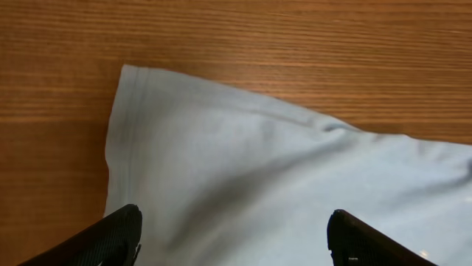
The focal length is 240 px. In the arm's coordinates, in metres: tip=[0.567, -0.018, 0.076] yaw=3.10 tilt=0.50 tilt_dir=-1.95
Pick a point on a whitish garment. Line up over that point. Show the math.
Whitish garment: pixel (238, 166)
Where the gripper would land: (216, 182)
Gap right in the picture ≈ 0.016 m
Gap up in the picture ≈ 0.011 m
Picture right, in the arm's axes = (cos(yaw), sin(yaw)) = (cos(3.10), sin(3.10)) = (-0.999, 0.042)
Picture up, in the arm's axes = (-sin(yaw), cos(yaw)) = (-0.042, -0.999)
Move = gap right × picture right + gap up × picture up = 0.016 × (-0.999, 0.042) + 0.011 × (-0.042, -0.999) = (-0.016, -0.010) m
Target = tip + move = (0.567, -0.018) + (-0.016, -0.010) = (0.551, -0.028) m
Length of the move = √((-0.016)² + (-0.010)²) = 0.019 m
Lined up already (within 0.02 m)? 0.019 < 0.02, so yes
